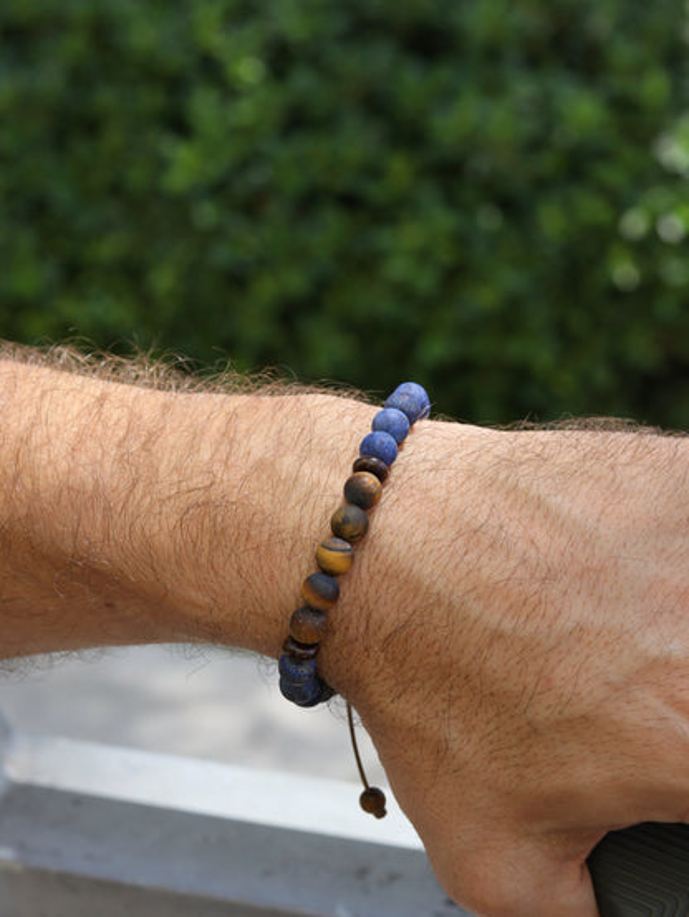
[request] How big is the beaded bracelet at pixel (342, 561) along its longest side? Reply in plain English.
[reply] The estimate for the length of the beaded bracelet at pixel (342, 561) is 9.0 centimetres.
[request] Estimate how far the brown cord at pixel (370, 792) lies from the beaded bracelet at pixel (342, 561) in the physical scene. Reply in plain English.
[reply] Straight-line distance, the beaded bracelet at pixel (342, 561) to the brown cord at pixel (370, 792): 6.4 centimetres.
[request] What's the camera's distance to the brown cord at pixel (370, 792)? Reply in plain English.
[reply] The brown cord at pixel (370, 792) lies at roughly 39.7 centimetres from the camera.
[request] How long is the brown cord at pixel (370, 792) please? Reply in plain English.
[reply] Tip to tip, the brown cord at pixel (370, 792) measures about 2.7 centimetres.
